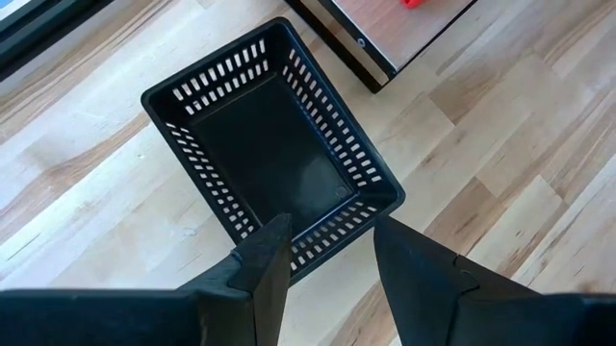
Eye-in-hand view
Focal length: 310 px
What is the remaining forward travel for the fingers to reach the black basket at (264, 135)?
0.157 meters.

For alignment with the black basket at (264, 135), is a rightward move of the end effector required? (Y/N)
N

